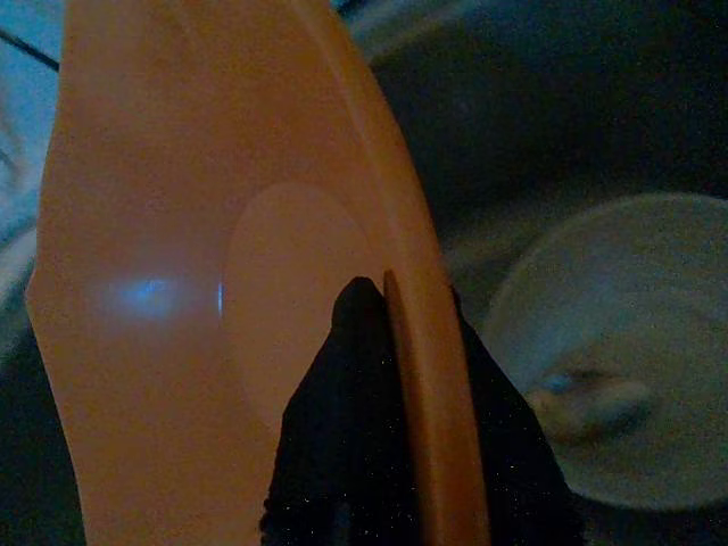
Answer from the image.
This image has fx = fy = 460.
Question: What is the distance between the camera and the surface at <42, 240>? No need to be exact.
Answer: 19 cm

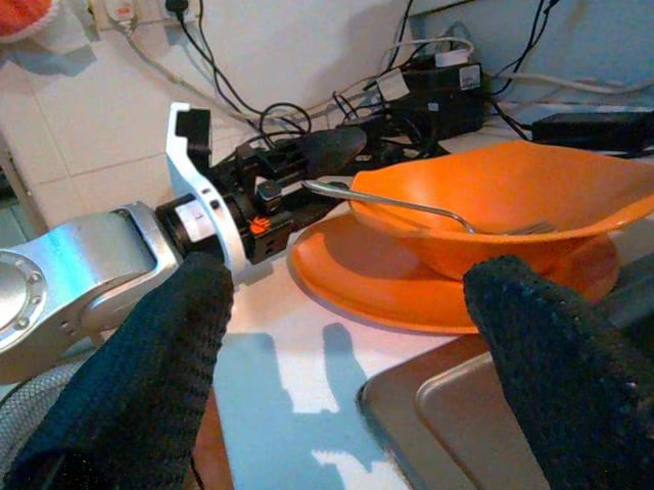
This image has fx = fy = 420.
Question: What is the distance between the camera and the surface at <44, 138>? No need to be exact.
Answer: 66 cm

